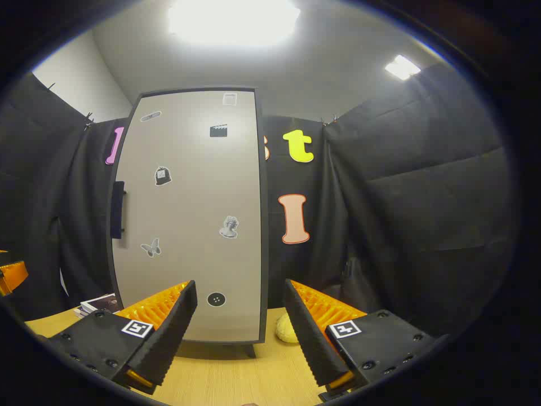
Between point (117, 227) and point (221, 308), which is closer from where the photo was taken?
point (117, 227)

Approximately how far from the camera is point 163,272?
1.058ft

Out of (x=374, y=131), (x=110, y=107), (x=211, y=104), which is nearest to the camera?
(x=211, y=104)

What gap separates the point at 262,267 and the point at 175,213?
0.24 m

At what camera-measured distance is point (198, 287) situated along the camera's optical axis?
1.114 ft

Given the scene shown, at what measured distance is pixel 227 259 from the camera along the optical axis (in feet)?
1.20

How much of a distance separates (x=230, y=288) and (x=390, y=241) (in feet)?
2.09

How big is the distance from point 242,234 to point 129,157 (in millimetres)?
366

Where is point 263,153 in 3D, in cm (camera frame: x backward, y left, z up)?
(-41.4, 1.4, 13.3)

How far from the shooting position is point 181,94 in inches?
15.77

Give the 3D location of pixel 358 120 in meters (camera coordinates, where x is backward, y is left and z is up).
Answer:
(-0.809, -0.504, 0.506)

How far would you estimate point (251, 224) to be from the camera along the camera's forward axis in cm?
38.6

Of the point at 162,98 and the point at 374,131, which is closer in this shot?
the point at 162,98

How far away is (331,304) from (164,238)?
0.36 meters

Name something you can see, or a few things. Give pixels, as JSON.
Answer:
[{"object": "wooden table", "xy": [229, 375]}]

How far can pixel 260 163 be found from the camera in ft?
1.34

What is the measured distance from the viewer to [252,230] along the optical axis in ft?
1.26

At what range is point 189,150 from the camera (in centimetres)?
37.9
